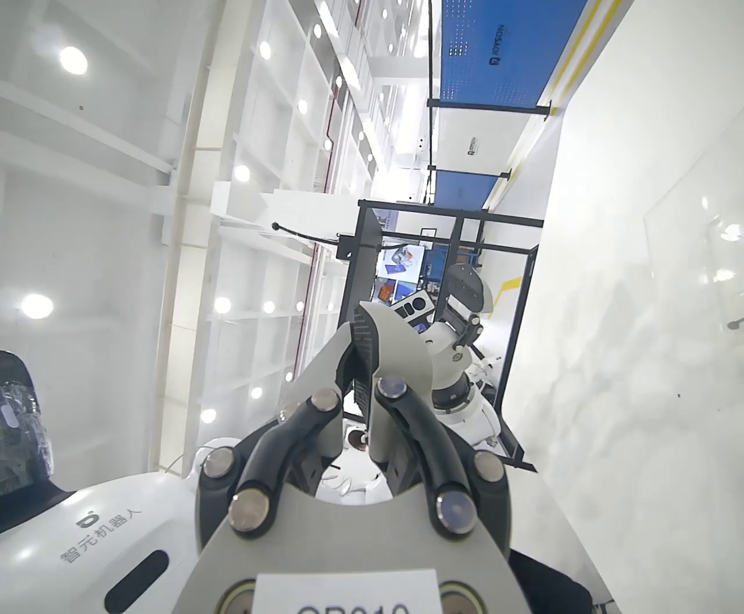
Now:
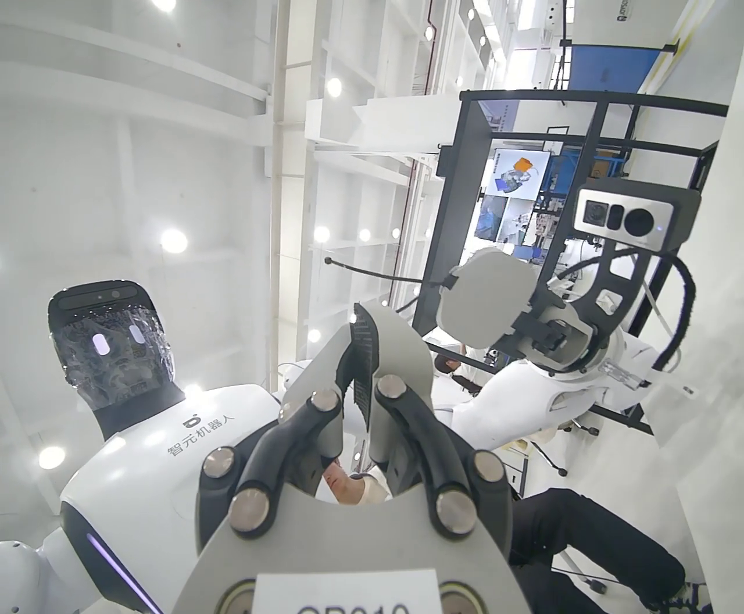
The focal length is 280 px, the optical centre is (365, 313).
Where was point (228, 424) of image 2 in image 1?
[135, 519]
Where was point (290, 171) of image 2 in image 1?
[191, 242]
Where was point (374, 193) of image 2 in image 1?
[279, 268]
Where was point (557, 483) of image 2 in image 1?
hidden
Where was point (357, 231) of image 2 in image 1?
[261, 302]
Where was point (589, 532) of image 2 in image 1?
hidden
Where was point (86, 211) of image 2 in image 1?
out of view
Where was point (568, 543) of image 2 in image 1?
hidden
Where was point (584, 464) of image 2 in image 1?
hidden
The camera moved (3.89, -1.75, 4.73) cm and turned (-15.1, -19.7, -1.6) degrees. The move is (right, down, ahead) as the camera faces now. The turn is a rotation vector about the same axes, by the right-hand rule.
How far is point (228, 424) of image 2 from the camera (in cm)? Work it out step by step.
Same point in image 1: (135, 519)
Lens distortion: too large to triangulate
Estimated depth ≈ 35.2 cm
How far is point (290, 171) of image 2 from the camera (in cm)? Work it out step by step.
Same point in image 1: (191, 242)
Lens distortion: small
With the camera's turn undone = (191, 242) rotated by (15.1, 19.7, 1.6) degrees = (297, 169)
Parallax in x = 297 - 290 = 7 px, too small to triangulate
Estimated depth ≈ 327.6 cm
